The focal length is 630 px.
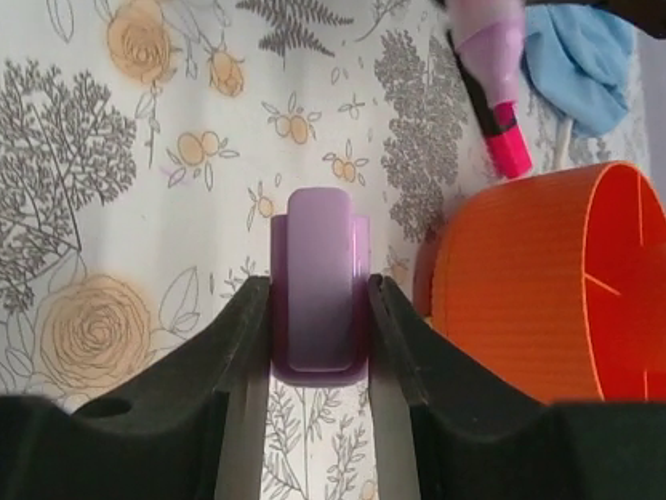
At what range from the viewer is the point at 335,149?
11.88 inches

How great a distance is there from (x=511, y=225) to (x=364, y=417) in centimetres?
11.4

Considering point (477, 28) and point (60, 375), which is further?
point (60, 375)

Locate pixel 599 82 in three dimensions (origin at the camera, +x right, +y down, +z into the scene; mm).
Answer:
(215, -135, 499)

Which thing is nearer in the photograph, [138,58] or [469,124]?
[138,58]

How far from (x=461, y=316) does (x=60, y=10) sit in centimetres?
21.5

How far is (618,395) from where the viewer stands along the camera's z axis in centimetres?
31.4

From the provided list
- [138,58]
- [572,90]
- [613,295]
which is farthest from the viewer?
[572,90]

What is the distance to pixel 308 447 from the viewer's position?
27.3cm

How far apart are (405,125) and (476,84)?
7.7 cm

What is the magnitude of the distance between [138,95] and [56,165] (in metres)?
0.04

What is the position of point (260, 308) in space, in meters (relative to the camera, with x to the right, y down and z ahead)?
(-0.014, 0.011, 0.120)

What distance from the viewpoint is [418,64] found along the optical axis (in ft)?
1.18

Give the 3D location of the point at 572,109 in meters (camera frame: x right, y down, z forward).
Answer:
(0.184, -0.108, 0.477)

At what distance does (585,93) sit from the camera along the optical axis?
0.49 m

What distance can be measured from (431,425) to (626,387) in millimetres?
282

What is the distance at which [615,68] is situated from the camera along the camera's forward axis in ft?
1.75

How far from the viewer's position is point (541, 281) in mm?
276

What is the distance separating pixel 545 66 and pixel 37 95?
37.3 cm

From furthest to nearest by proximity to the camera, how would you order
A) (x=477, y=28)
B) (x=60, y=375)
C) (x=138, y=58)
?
(x=138, y=58)
(x=60, y=375)
(x=477, y=28)

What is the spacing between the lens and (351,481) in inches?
11.44

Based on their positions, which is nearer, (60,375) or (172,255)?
(60,375)

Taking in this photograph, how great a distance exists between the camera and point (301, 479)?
10.60 inches
